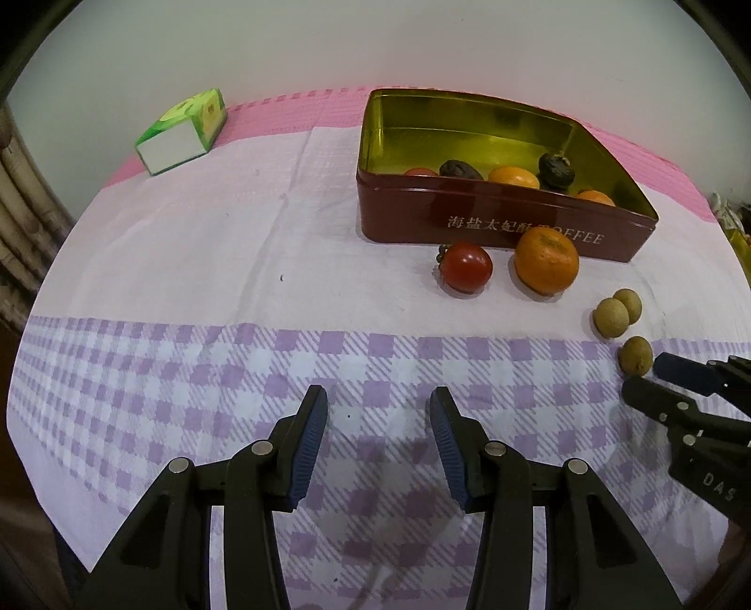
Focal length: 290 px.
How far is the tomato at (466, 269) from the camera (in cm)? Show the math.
Actual size ≈ 2.8 cm
Edges: (460, 242), (471, 292)
Size in the image = √((471 − 460)² + (292 − 242)²) = 51 px
Distance = focal length × actual size / size in the image = 290 × 2.8 / 51 = 15.9 cm
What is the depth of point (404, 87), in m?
0.336
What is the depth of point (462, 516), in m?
0.104
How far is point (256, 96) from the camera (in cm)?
34.3
